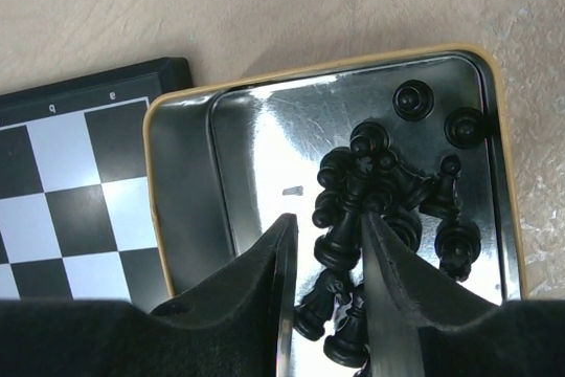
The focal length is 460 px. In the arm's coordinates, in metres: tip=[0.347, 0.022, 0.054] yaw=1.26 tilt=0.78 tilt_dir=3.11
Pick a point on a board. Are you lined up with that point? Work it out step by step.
Board: pixel (19, 221)
Where the gripper would land, going straight down: (348, 204)
Gap right in the picture ~ -0.158 m
Gap up in the picture ~ -0.015 m
Picture right, in the arm's axes = (cos(yaw), sin(yaw)) = (cos(1.26), sin(1.26)) = (0.306, 0.952)
Picture up, in the arm's axes = (-sin(yaw), cos(yaw)) = (-0.952, 0.306)
Move = gap right * picture right + gap up * picture up = -0.158 * (0.306, 0.952) + (-0.015) * (-0.952, 0.306) = (-0.034, -0.155) m
Target = tip + move = (0.347, 0.022) + (-0.034, -0.155) = (0.313, -0.133) m
Length of the move = sqrt((-0.034)**2 + (-0.155)**2) = 0.159 m
Lined up (within 0.02 m)? 0.159 >= 0.02, so no
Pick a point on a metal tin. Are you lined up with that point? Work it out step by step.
Metal tin: pixel (241, 136)
Where the gripper would land, going straight down: (348, 204)
Gap right in the picture ~ -0.049 m
Gap up in the picture ~ 0.025 m
Picture right, in the arm's axes = (cos(yaw), sin(yaw)) = (cos(1.26), sin(1.26)) = (0.306, 0.952)
Picture up, in the arm's axes = (-sin(yaw), cos(yaw)) = (-0.952, 0.306)
Move = gap right * picture right + gap up * picture up = -0.049 * (0.306, 0.952) + 0.025 * (-0.952, 0.306) = (-0.039, -0.039) m
Target = tip + move = (0.347, 0.022) + (-0.039, -0.039) = (0.308, -0.017) m
Length of the move = sqrt((-0.039)**2 + (-0.039)**2) = 0.055 m
Lined up (within 0.02 m)? 0.055 >= 0.02, so no
